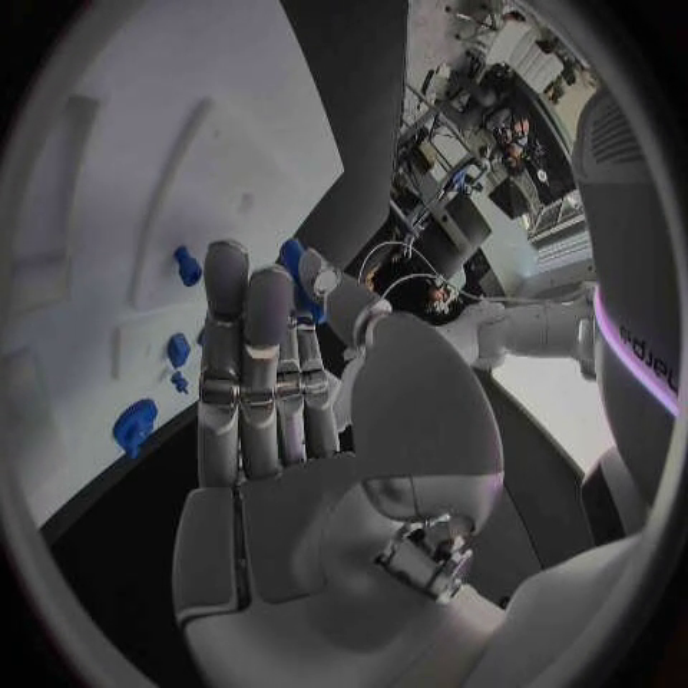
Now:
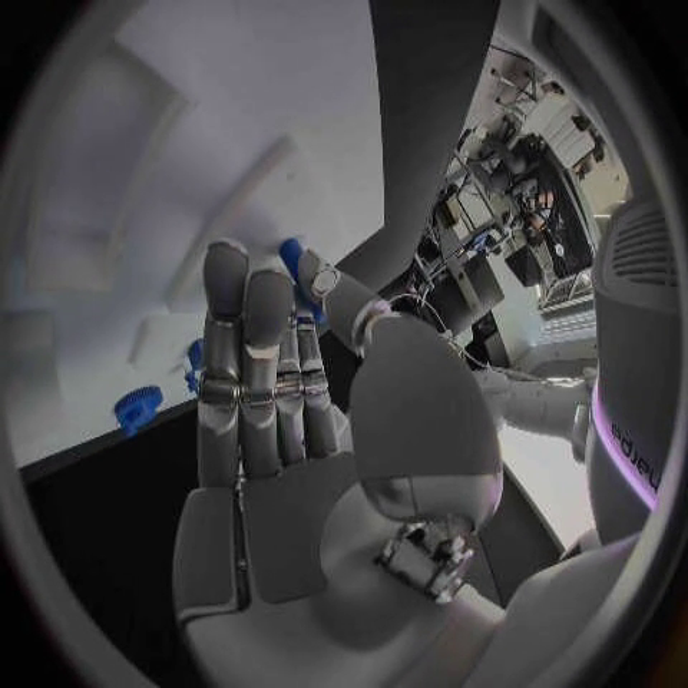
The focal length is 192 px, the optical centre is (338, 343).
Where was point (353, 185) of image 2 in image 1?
[294, 129]
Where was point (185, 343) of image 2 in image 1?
[161, 344]
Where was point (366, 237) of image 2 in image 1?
[327, 186]
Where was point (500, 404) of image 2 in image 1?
[500, 335]
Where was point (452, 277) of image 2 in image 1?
[436, 221]
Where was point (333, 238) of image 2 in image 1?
[289, 193]
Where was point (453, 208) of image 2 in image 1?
[427, 152]
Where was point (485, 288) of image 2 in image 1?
[471, 226]
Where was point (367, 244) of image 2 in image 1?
[332, 195]
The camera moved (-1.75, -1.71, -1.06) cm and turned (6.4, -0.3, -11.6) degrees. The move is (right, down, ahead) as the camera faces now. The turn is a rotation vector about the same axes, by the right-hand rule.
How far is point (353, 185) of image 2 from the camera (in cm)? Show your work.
Match in image 1: (294, 129)
Lens distortion: too large to triangulate
Depth by eye ≈ 12.2 cm
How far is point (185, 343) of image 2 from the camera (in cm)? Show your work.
Match in image 1: (161, 344)
Lens distortion: too large to triangulate
Depth by eye ≈ 14.1 cm
